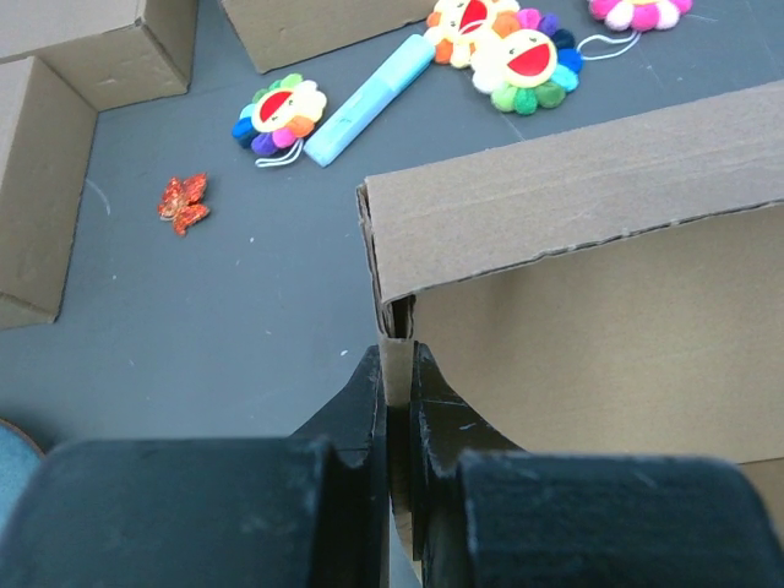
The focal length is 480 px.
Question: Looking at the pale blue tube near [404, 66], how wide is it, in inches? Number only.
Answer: 0.8

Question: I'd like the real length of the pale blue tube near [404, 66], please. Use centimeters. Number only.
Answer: 11.8

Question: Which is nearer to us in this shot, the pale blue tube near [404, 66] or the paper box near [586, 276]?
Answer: paper box

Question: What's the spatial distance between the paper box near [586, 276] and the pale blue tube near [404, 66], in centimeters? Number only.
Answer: 23.6

